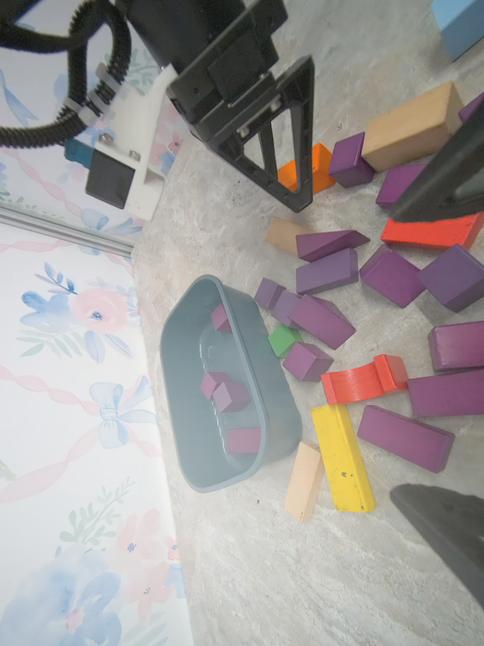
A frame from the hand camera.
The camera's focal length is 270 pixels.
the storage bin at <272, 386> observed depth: 269 mm.
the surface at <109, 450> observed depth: 489 mm.
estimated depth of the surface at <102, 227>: 790 mm.
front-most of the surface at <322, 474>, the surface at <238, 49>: The surface at <238, 49>.
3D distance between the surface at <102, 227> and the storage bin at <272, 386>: 727 mm.
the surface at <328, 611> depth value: 221 mm.
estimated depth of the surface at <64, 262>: 710 mm.
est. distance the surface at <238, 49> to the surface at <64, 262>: 681 mm.
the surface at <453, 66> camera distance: 237 mm.
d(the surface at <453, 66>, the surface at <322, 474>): 358 mm.
